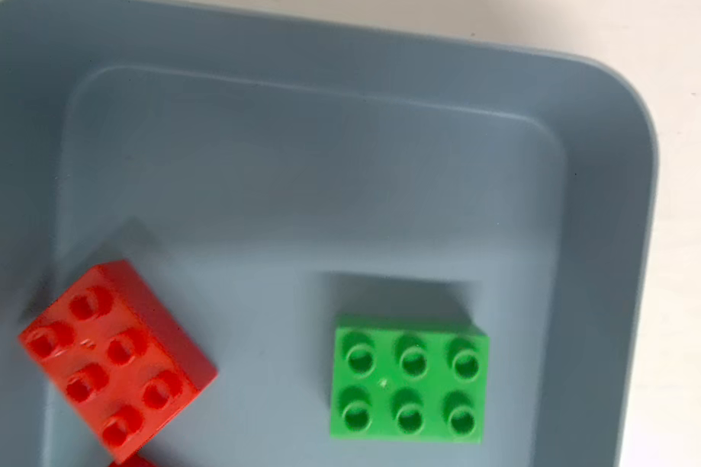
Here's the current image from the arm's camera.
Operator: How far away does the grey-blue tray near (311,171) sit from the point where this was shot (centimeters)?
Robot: 17.4 cm
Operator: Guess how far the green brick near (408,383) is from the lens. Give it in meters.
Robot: 0.159 m
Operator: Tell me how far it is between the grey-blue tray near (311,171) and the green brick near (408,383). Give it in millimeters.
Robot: 72 mm
